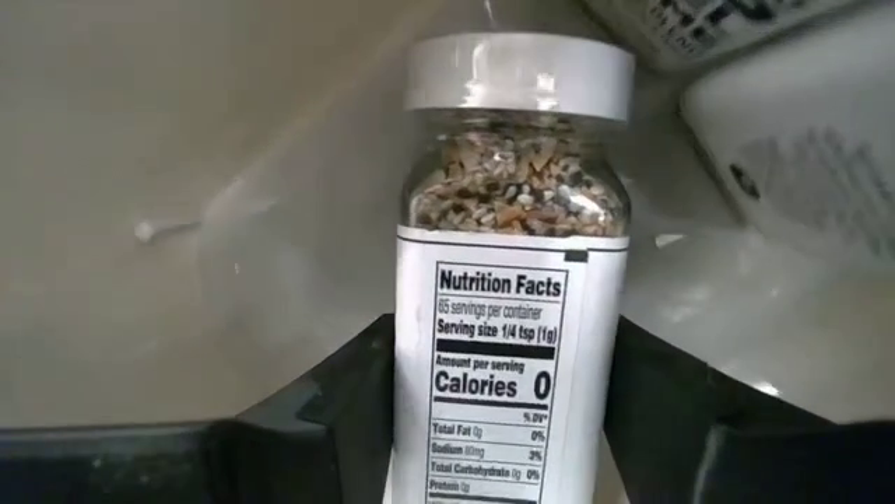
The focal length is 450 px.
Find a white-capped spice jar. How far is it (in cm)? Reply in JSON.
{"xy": [518, 209], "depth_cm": 8.0}
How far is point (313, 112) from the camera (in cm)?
12.5
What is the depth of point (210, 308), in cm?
14.5
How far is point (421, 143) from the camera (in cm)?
12.5
